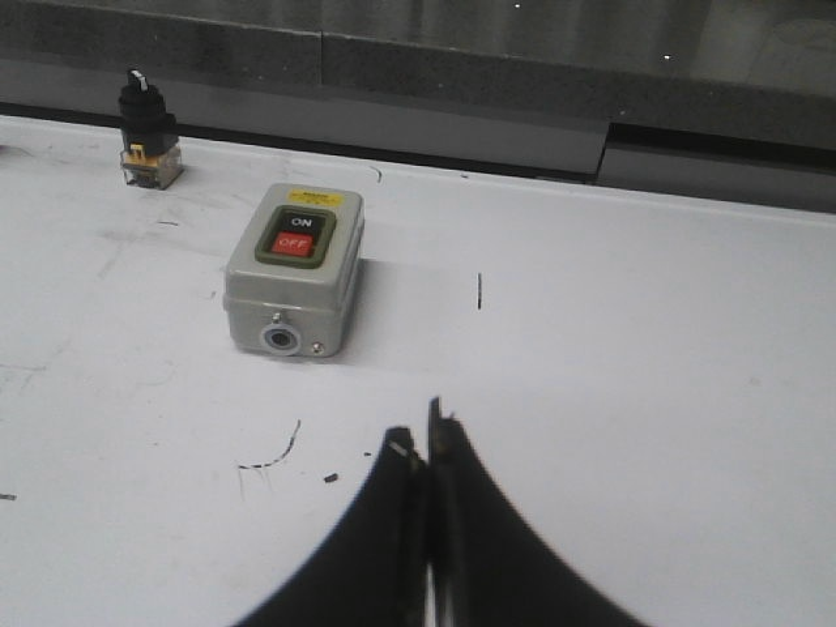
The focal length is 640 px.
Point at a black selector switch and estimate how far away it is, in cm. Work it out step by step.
Pixel: (148, 128)
Opposite edges: (147, 79), (152, 186)
Span in pixels = √((152 − 147)² + (186 − 79)²) = 107 px
Actual span ≈ 7.1 cm
Distance = focal length × actual span / span in pixels = 640 × 7.1 / 107 = 42.5 cm
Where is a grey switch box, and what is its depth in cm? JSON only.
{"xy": [294, 268], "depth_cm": 31.4}
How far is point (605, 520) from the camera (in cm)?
27.4
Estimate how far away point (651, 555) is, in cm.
26.3
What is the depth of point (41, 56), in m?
0.500
